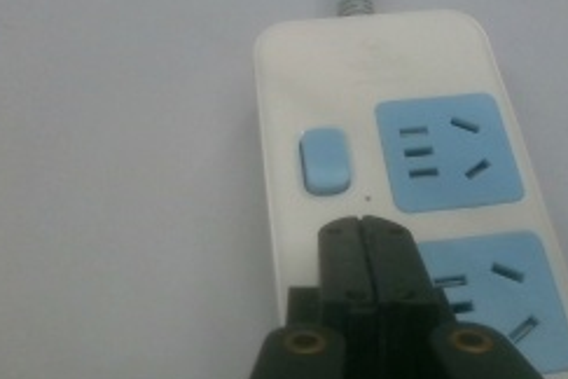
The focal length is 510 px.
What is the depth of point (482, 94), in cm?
14.4
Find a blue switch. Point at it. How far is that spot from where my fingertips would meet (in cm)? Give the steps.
Where the fingertips would meet: pixel (354, 254), depth ~ 11.2 cm
Blue switch: pixel (323, 150), depth ~ 13.4 cm
Ahead = object depth - fingertip depth = 13.4 - 11.2 = 2.2 cm
Right of the fingertips ~ -0.6 cm
Down from the fingertips ~ -2.6 cm
Straight-line distance = sqrt(ahead**2 + right**2 + down**2) = sqrt(2.2**2 + (-0.6)**2 + (-2.6)**2) = 3.5 cm
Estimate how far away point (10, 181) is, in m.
0.160
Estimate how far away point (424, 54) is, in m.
0.150
